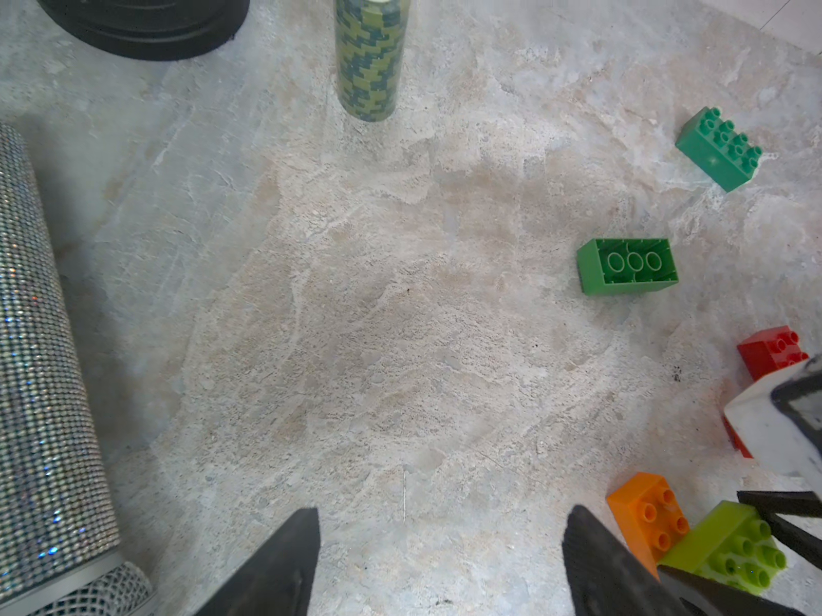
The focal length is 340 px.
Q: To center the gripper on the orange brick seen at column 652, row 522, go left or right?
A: Right.
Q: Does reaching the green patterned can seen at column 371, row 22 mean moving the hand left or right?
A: Left.
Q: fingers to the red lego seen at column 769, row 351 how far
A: Approx. 0.280 metres.
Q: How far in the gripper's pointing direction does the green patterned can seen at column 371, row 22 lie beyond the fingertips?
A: Approx. 0.154 metres.
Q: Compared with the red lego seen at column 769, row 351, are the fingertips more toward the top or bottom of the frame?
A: Bottom.
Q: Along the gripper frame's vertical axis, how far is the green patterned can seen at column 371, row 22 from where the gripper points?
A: Up by 0.135 metres.
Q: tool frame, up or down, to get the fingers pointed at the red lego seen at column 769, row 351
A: Down.
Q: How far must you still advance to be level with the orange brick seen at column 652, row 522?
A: Approx. 0.064 metres.
